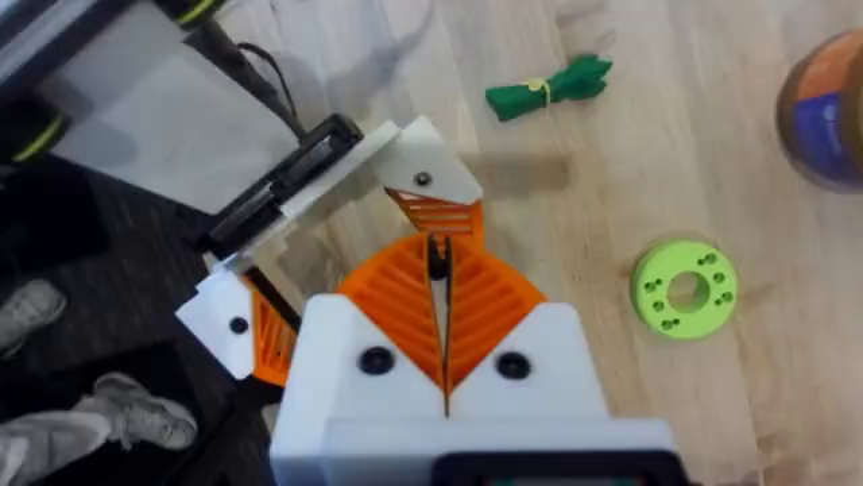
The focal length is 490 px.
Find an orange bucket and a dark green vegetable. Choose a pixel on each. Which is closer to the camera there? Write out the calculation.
Orange bucket: pixel (825, 108), depth ≈ 36.6 cm
Dark green vegetable: pixel (546, 84), depth ≈ 40.2 cm
Compare the depths: 36.6 < 40.2
Answer: orange bucket
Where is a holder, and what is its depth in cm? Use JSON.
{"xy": [691, 323], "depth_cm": 43.5}
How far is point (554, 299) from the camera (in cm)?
45.2
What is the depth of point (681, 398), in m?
0.468
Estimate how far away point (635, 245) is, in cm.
44.5
